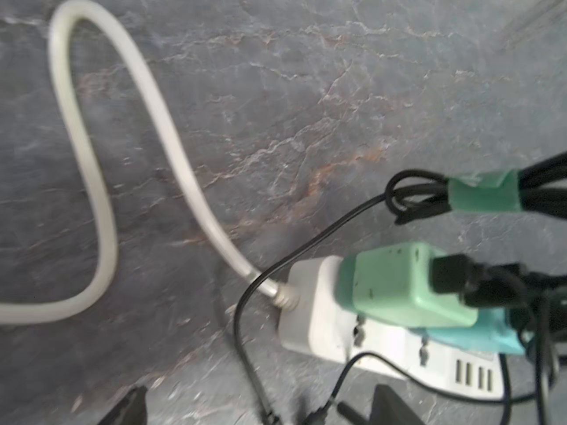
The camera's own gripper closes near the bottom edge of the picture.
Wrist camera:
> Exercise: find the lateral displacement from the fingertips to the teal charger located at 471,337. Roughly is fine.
Around 10 centimeters right.
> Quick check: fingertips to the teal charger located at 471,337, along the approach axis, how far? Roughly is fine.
About 4 centimeters, forward only.
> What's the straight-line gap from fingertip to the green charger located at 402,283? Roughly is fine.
My estimate: 7 centimeters.
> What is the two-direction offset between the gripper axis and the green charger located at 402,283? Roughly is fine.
Move the gripper 6 centimeters right and 2 centimeters up.
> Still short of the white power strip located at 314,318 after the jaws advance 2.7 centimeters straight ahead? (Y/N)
Y
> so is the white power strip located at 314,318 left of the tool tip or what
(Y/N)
N
